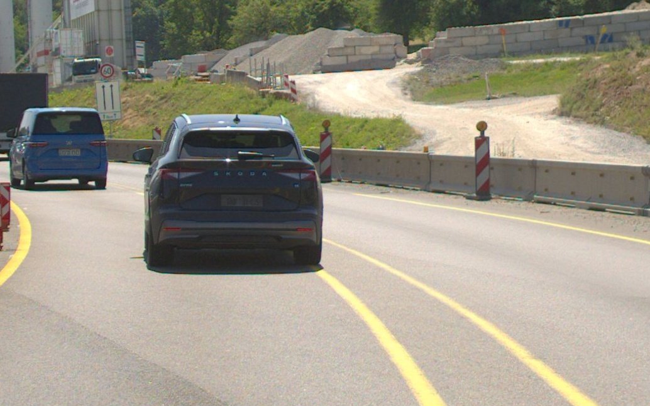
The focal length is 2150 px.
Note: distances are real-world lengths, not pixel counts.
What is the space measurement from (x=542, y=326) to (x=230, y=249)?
604 cm

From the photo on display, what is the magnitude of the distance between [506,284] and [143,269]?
3.91m

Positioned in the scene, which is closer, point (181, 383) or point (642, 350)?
point (181, 383)

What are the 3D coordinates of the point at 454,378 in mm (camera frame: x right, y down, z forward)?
(778, 1043, 12960)

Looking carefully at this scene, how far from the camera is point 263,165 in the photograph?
69.2ft

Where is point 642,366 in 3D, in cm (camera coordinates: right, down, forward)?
(199, 102, 1353)

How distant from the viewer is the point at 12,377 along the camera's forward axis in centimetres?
1300

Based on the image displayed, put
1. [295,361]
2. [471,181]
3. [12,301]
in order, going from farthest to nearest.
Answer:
1. [471,181]
2. [12,301]
3. [295,361]

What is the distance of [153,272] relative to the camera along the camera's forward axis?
71.4 feet

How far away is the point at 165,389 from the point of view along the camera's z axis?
12.3m

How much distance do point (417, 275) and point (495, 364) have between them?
24.7ft

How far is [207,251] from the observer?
21.6 meters

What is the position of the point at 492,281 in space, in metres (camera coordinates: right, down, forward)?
(1.59, 0.74, 20.45)

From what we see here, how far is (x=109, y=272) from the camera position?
71.2ft

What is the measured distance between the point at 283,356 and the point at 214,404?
243 centimetres

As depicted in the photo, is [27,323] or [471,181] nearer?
[27,323]

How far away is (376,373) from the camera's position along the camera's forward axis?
13145mm

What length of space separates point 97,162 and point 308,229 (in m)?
27.6

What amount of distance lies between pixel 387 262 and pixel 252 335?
7888 mm

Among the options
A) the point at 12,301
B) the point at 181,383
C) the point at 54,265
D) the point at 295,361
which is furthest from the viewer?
the point at 54,265

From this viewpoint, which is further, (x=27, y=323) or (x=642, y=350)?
(x=27, y=323)

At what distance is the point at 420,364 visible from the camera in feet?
44.5

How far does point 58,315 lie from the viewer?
662 inches
